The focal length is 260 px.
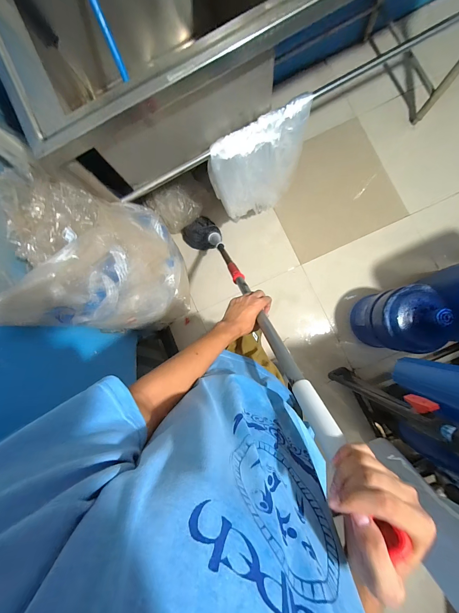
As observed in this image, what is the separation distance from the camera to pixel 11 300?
0.491 meters

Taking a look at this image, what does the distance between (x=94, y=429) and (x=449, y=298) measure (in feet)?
4.077

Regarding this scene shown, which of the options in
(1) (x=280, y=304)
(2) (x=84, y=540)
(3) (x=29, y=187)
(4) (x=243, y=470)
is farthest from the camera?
(1) (x=280, y=304)

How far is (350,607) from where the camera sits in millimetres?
212

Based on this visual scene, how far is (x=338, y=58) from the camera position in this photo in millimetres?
1295

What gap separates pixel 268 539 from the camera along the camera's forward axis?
7.60 inches

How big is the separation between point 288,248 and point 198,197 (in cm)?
51.9

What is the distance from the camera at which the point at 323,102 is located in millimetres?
1359

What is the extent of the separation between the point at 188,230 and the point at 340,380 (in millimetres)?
1036

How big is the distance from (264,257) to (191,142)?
590mm

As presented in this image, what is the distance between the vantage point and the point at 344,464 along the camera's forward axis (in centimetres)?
25.6

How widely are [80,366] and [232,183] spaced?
77.4 centimetres

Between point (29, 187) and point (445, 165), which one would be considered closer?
point (29, 187)

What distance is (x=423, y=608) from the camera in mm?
1188

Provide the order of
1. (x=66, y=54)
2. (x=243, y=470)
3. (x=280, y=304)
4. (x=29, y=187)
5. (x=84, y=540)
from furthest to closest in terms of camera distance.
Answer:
1. (x=280, y=304)
2. (x=66, y=54)
3. (x=29, y=187)
4. (x=243, y=470)
5. (x=84, y=540)

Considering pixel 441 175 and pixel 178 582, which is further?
pixel 441 175

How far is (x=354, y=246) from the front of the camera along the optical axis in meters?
1.321

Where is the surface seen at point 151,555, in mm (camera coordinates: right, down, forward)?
(-43, 138, 144)

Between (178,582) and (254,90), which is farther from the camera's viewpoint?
(254,90)

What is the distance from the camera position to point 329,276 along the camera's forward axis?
1.407 metres

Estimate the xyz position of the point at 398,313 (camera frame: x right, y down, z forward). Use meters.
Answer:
(0.610, 0.026, 0.937)

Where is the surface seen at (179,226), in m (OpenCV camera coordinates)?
(-0.249, -0.398, 1.300)

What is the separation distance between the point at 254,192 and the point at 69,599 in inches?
42.32
